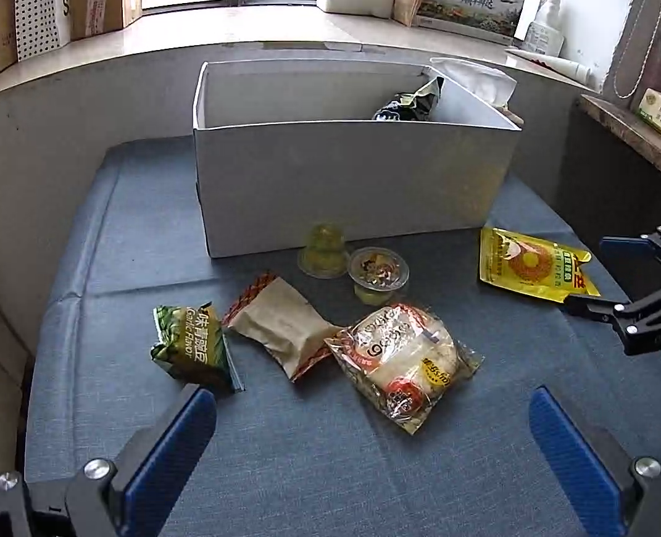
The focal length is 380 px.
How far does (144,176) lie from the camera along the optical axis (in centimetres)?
41.5

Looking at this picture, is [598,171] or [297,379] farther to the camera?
[598,171]

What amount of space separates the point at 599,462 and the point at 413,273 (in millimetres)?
272

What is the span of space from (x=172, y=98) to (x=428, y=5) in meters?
0.611

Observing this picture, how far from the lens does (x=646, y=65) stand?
1.688 feet

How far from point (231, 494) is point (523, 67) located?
764 mm

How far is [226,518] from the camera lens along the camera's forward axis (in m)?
0.176

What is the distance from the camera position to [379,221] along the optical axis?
345mm

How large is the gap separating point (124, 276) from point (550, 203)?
89.9 centimetres

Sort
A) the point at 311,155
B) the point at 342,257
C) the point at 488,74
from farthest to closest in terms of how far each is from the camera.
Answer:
the point at 488,74, the point at 342,257, the point at 311,155

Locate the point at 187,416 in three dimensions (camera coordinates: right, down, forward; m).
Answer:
(-0.040, 0.039, 0.092)

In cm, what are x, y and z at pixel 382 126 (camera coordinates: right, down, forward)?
(3.8, -10.9, 27.4)

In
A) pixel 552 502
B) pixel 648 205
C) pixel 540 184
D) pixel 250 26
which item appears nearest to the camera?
pixel 552 502

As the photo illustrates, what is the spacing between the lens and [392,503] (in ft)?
0.623

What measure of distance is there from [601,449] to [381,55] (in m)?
0.556

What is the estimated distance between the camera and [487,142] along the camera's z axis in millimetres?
308

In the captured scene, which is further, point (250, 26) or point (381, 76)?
point (250, 26)

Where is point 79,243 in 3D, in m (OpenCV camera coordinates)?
(-0.255, -0.026, 0.323)

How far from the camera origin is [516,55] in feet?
2.256

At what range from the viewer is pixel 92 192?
0.388 meters

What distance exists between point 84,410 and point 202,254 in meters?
0.169

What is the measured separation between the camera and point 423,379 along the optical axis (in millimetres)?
231

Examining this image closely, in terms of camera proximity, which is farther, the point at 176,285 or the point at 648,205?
the point at 648,205
